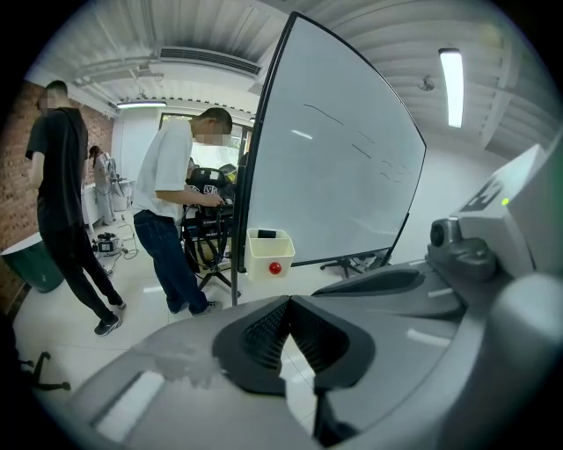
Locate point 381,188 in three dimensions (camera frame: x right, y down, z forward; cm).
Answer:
(46.6, -17.9, 53.7)

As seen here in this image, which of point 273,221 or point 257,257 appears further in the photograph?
point 273,221

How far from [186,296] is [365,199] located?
1.21m

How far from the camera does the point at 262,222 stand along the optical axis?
383 mm

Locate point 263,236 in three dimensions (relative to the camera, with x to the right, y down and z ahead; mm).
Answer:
(-56, 31, 367)

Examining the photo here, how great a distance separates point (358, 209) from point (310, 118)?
0.41 meters

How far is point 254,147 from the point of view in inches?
11.28

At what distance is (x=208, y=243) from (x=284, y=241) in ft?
2.22

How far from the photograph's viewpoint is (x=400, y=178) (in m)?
0.58

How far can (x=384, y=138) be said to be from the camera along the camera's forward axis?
0.42m

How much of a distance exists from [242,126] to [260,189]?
3.89 meters

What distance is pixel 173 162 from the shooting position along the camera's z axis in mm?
433

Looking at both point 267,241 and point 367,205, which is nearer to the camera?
point 267,241

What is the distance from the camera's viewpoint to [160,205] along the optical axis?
0.50 meters

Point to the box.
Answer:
[268, 254]

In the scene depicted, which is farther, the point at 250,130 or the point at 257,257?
the point at 250,130

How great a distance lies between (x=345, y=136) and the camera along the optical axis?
360mm

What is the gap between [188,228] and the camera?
0.74 m
